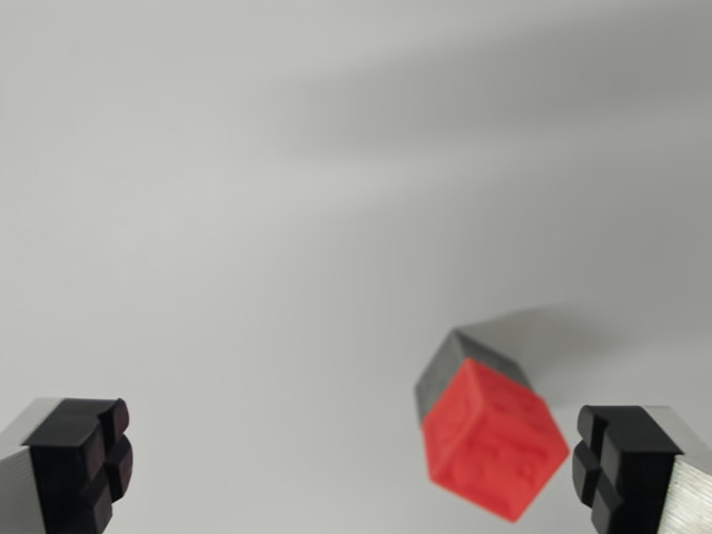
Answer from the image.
Q: What's the range from the camera to the grey cube @ <454, 371> (centimetres)?
A: 34.5 cm
Q: How much distance lies between the grey cube @ <454, 371> and the plain light grey tabletop @ <278, 223>, point to point (centimetres)?
A: 14.7 cm
Q: In this picture, how far from the camera is the red cube @ <495, 442> (centimetres)?
A: 29.3 cm
Q: i need the depth for the surface at <346, 439>
In centimetres, please.
A: 41.3 cm
Q: From this vantage point, how far off is the plain light grey tabletop @ <278, 223> (centimetres)?
A: 37.0 cm
